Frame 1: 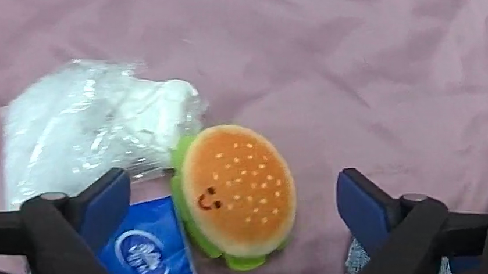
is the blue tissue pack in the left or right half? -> left
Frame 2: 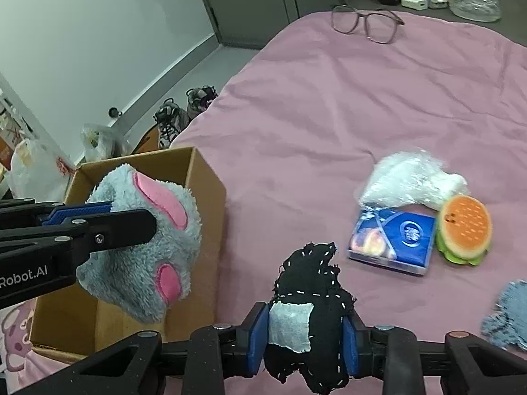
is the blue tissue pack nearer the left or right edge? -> right
